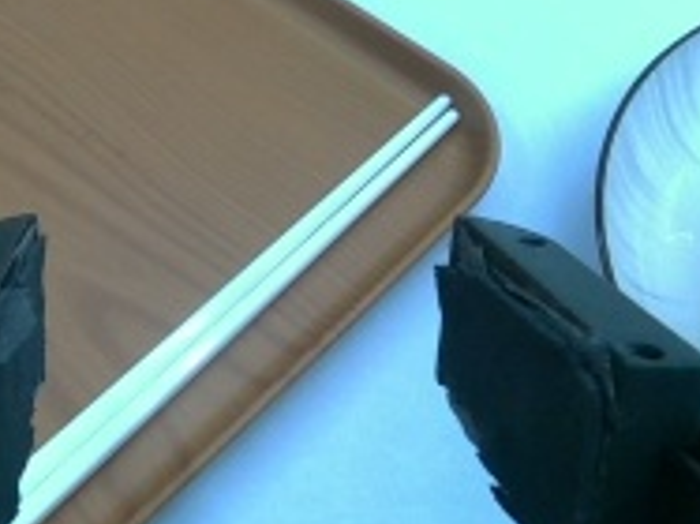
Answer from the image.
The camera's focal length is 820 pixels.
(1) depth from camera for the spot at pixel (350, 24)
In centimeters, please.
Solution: 26.1
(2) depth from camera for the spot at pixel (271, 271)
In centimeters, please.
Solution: 21.7
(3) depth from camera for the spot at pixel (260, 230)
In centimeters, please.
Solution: 22.6
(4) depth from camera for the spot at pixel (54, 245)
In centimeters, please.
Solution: 21.7
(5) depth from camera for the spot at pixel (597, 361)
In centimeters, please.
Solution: 7.8
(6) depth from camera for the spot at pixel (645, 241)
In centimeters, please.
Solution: 22.8
